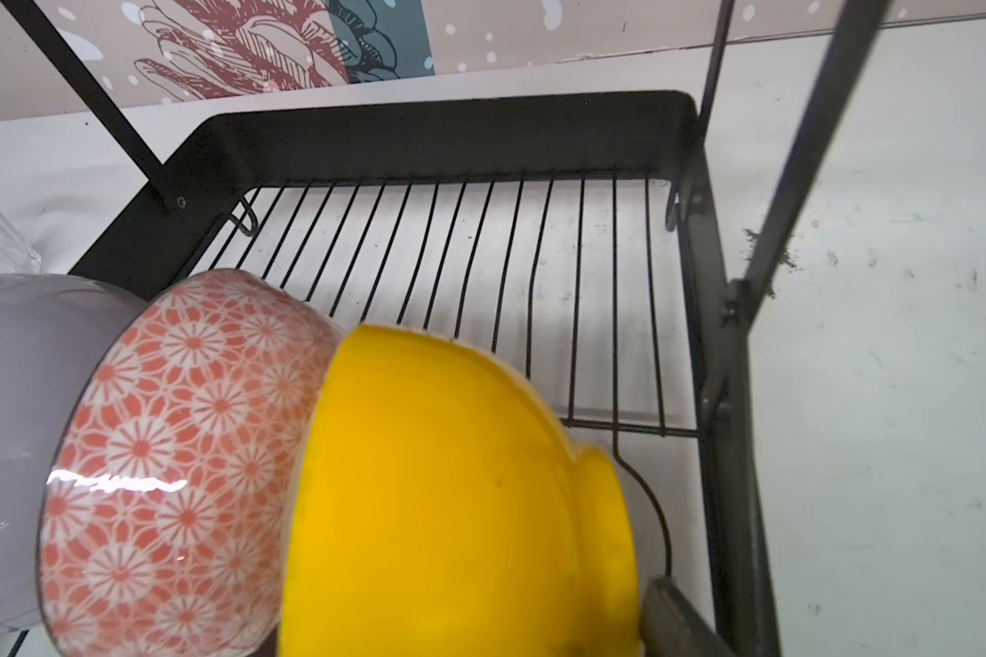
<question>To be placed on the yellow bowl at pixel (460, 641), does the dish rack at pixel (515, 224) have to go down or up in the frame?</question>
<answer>down</answer>
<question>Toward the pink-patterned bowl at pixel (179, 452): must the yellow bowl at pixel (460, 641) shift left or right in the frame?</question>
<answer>left</answer>
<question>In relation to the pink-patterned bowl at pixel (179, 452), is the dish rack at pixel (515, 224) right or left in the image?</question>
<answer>right</answer>
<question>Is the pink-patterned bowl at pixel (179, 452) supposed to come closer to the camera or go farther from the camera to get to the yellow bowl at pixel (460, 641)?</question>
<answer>closer</answer>
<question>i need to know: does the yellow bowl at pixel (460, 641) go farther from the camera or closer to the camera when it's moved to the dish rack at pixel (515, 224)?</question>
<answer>farther</answer>
